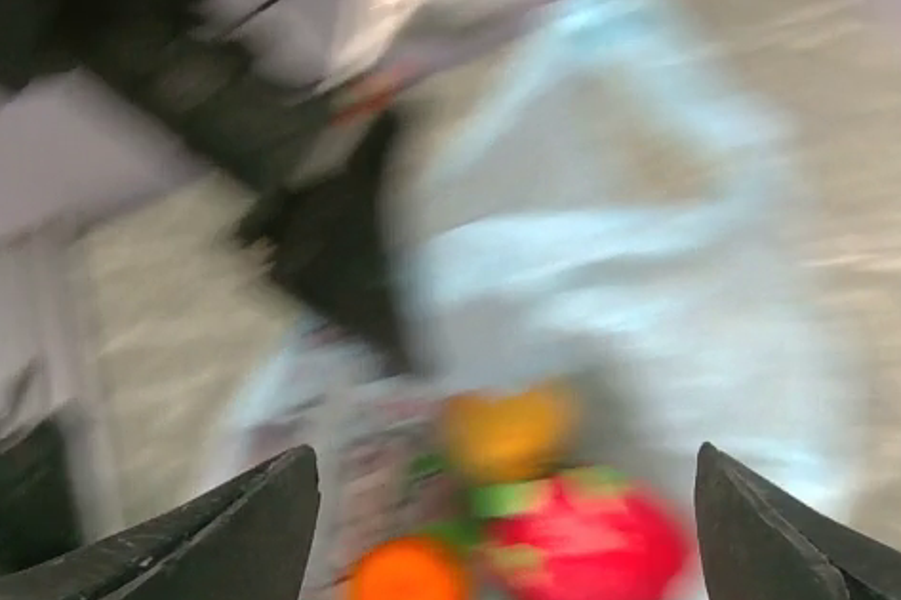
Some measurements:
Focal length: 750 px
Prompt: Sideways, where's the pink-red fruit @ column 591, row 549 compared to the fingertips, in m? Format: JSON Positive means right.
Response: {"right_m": 0.038}

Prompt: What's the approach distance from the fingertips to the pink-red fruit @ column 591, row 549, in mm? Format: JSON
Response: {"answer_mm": 102}

